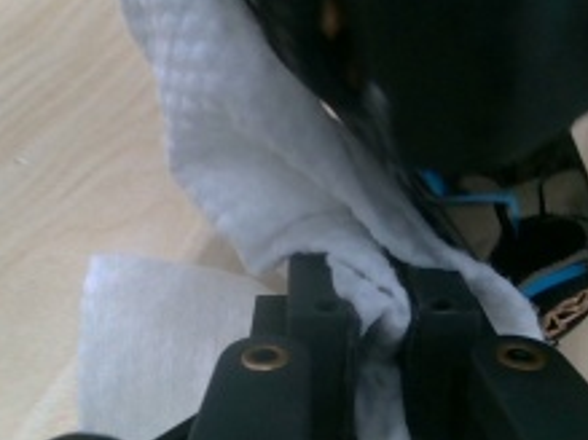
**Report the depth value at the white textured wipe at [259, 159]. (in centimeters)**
It's about 12.1 cm away.

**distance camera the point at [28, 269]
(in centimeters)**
Approximately 15.6 cm.

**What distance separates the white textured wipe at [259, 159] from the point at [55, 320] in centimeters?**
Straight line: 7.1 cm.

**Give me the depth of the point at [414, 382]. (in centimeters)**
Somewhere near 7.9 cm.

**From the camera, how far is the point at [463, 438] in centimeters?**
The camera is 7.7 cm from the point at [463, 438].

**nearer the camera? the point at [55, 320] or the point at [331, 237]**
Closer: the point at [331, 237]

